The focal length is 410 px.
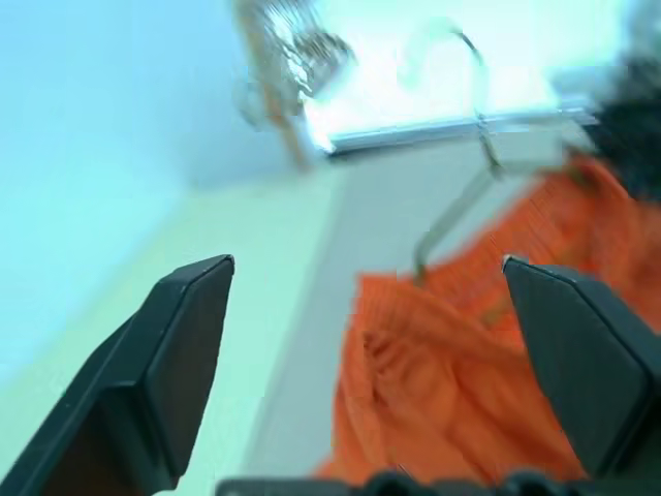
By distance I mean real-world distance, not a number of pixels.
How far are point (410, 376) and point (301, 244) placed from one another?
0.980 ft

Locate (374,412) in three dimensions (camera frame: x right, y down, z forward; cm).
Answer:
(3.0, 11.2, 27.9)

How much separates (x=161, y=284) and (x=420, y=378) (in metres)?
0.25

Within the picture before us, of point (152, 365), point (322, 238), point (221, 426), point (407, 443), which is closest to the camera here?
point (152, 365)

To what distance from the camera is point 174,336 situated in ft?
0.23

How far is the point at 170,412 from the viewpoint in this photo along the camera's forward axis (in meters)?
0.07

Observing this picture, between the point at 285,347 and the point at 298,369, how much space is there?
39 millimetres

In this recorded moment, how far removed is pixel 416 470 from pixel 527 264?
0.643ft

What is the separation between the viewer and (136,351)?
0.07 m

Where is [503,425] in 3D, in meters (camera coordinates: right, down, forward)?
(0.108, 0.111, 0.255)

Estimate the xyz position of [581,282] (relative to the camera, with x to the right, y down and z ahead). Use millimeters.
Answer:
(51, 7, 82)

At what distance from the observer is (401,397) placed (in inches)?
11.36

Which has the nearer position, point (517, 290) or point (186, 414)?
point (186, 414)

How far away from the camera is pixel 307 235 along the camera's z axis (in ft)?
1.90

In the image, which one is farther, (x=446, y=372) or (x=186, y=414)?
(x=446, y=372)

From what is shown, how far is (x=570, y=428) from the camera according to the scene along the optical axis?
0.263 feet

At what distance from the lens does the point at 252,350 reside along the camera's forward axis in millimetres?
430

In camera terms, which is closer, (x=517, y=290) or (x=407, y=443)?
(x=517, y=290)

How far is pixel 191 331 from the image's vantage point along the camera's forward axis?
7.5 cm

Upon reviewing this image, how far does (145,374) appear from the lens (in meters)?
0.06

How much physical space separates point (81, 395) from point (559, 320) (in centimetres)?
8.8

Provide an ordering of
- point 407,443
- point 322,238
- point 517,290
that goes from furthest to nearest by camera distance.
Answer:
point 322,238, point 407,443, point 517,290

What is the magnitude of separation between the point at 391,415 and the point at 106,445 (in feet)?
0.80
